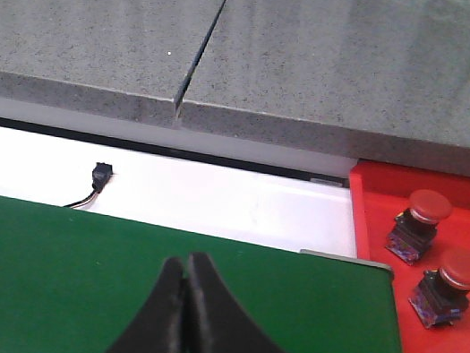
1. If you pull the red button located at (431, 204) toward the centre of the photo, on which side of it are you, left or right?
left
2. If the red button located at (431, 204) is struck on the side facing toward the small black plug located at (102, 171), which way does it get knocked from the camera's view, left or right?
right
